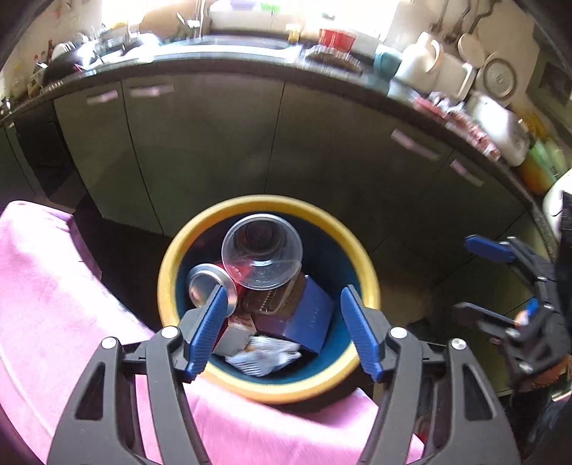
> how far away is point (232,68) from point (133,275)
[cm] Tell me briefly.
Between point (133,275) and point (232,68), the distance is 81.7 centimeters.
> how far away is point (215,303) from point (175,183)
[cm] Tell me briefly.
Between point (175,183) and point (215,303), the distance is 59.3 centimeters.
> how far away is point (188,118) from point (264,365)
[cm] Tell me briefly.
Between point (264,365) and point (188,118), the distance is 49.3 centimeters.
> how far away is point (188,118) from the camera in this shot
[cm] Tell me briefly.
The range from the camera to point (188,118) is 41.3 centimeters.
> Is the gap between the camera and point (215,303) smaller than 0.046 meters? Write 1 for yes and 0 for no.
0
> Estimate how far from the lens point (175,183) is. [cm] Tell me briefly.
Seen from the camera, point (175,183) lies at a depth of 58.3 centimeters.
